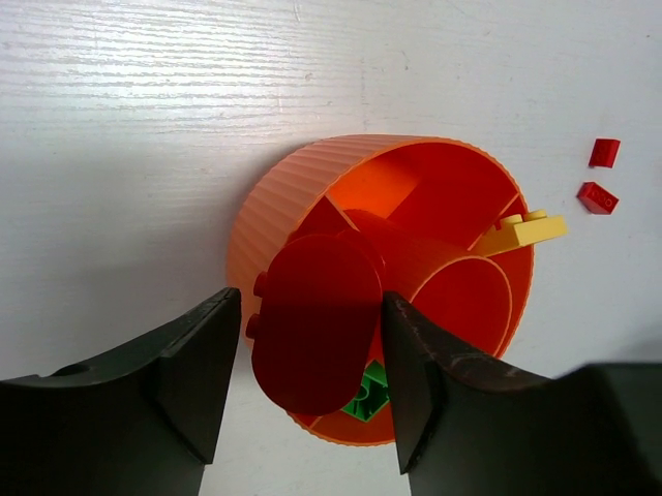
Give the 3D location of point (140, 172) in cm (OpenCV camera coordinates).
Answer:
(-9.3, -4.1, 20.6)

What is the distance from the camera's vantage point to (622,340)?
478mm

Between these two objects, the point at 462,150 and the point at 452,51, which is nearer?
the point at 462,150

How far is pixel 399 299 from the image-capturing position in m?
0.131

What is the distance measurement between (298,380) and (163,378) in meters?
0.068

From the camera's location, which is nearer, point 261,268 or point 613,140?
point 261,268

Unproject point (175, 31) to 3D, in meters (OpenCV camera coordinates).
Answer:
(-0.072, -0.107, 0.195)

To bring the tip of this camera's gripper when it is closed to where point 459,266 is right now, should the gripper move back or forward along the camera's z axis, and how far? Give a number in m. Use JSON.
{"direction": "forward", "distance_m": 0.024}

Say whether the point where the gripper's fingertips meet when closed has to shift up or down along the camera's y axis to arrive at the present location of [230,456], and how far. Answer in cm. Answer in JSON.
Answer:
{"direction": "down", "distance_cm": 12.4}

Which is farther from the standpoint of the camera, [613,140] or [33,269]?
[613,140]

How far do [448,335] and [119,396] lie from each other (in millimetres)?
72

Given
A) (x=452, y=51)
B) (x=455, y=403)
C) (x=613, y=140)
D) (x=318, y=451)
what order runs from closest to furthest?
(x=455, y=403) < (x=452, y=51) < (x=318, y=451) < (x=613, y=140)

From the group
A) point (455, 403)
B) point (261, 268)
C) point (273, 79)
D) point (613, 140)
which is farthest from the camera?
point (613, 140)

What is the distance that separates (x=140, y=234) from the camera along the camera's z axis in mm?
214

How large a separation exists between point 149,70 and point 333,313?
0.151m

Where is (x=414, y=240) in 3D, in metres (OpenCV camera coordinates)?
(0.039, -0.005, 0.176)

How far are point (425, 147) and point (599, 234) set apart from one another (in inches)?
11.90

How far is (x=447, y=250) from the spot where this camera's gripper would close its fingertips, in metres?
0.058

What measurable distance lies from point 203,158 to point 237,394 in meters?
0.152

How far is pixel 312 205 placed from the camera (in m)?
0.148

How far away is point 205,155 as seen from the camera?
217 millimetres

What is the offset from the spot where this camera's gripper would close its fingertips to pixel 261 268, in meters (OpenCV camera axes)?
(-0.018, -0.011, 0.006)

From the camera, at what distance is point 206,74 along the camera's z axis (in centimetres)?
20.7

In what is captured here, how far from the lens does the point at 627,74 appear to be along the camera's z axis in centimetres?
35.1

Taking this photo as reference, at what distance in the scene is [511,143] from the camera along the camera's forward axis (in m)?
0.313

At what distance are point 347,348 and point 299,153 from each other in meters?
0.104

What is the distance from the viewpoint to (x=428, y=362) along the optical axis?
3.19 inches
